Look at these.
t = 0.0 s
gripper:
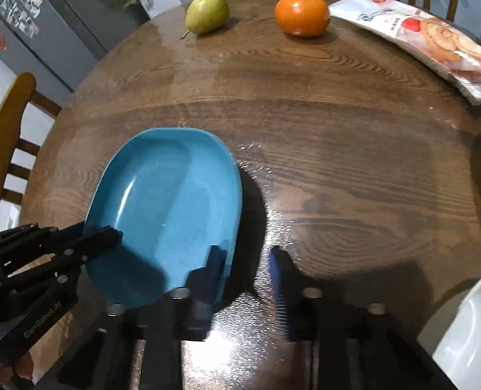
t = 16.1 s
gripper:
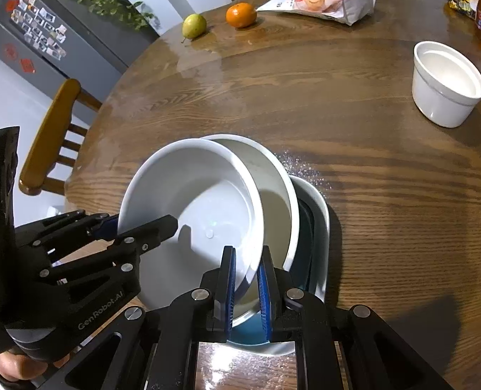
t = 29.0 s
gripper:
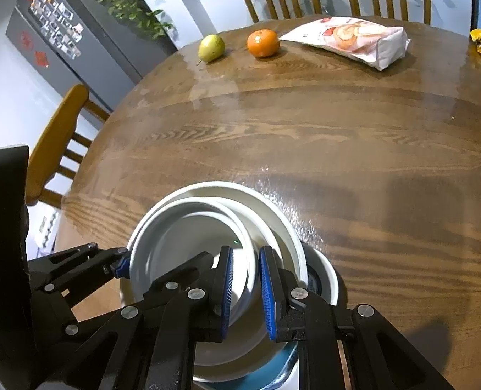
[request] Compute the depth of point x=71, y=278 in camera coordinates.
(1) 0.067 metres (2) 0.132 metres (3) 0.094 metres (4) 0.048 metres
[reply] (3) 0.094 metres
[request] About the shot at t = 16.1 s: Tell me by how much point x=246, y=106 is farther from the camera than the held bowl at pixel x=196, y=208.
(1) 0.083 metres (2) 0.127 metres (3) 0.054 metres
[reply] (1) 0.083 metres
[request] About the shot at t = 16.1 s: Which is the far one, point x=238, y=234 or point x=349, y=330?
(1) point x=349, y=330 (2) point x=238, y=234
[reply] (2) point x=238, y=234
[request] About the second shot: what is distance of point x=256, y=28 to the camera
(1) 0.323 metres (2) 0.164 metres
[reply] (1) 0.323 metres
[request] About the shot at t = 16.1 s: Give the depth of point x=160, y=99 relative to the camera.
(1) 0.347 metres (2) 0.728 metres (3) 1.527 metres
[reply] (1) 0.347 metres
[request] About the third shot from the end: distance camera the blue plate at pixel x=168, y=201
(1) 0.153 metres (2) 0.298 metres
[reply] (1) 0.153 metres
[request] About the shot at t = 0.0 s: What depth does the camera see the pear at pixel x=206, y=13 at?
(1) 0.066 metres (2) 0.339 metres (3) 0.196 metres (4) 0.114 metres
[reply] (3) 0.196 metres
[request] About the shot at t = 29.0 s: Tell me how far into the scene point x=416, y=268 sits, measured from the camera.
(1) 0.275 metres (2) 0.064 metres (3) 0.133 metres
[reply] (3) 0.133 metres
